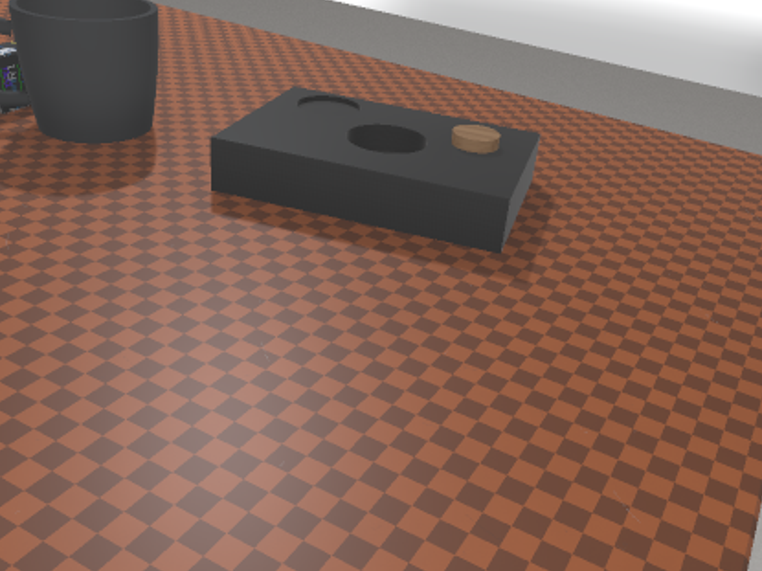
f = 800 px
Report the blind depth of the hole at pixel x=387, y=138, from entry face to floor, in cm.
1.7 centimetres
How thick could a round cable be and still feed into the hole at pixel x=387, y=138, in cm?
5.1 centimetres
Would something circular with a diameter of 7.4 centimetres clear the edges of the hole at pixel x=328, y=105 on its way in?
nope
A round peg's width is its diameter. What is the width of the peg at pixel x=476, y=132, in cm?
3.0 centimetres
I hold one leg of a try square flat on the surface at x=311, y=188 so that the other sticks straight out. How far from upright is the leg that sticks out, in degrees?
90°
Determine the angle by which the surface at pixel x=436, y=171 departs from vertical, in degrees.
90°
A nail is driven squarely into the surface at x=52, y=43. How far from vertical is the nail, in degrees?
88°
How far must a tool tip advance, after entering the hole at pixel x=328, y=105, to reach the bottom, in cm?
0.4 centimetres
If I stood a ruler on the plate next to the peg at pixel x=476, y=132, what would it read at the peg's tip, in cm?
0.8 centimetres
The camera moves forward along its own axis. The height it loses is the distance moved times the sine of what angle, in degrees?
30°
